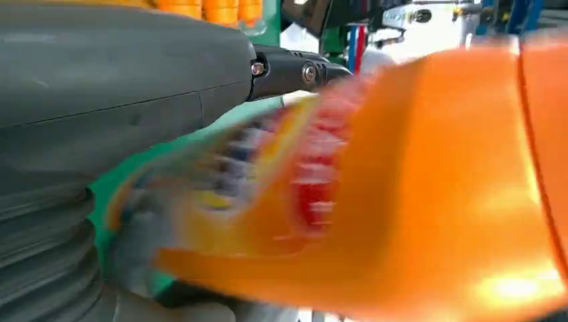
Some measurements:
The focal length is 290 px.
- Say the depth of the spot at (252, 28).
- 23.1 inches.
